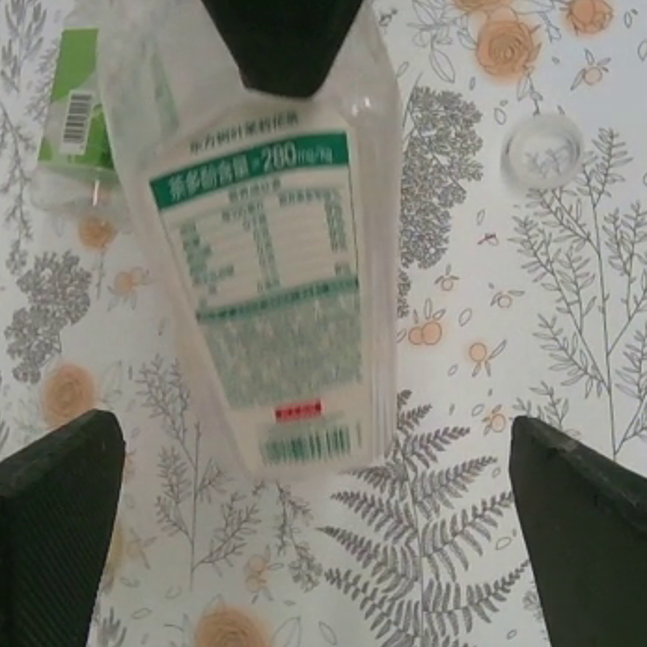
In a camera coordinate system whose z axis points into the scene, would the green label @ 71,122 sit at a higher z than the bottle @ 267,243?
yes
Suppose two grippers wait at opposite side edges of the image. Which one, right or left, has the longer reach to the green label @ 71,122?
right
Pushing it away from the image centre, which direction does the green label @ 71,122 go: left or right?
left
For a loop over y counting up from 0 in top-left-origin pixel coordinates, which is reached first, the green label @ 71,122 or the bottle @ 267,243?
the green label
If a depth cutoff kept only the closer of the bottle @ 267,243 and the green label @ 71,122, would the bottle @ 267,243 be kept?
yes
